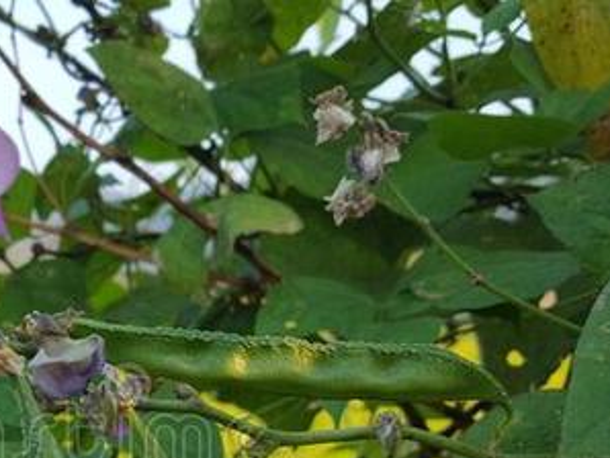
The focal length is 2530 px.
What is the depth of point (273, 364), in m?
0.501
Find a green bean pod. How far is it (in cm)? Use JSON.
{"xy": [295, 362], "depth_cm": 50.2}
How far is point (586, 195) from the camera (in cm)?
63.0
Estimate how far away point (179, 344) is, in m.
0.495
